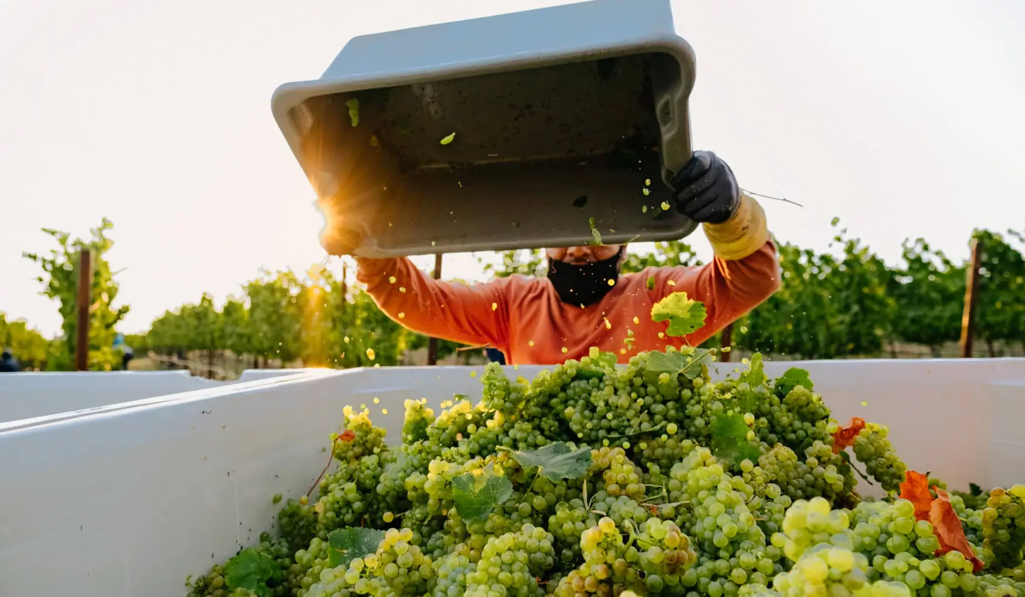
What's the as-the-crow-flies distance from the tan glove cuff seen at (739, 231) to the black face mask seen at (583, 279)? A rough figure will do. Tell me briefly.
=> Straight line: 0.5 meters.
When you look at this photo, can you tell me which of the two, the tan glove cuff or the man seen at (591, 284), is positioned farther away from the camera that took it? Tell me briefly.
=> I think the man.
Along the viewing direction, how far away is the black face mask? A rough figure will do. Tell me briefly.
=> It's 1.7 meters away.
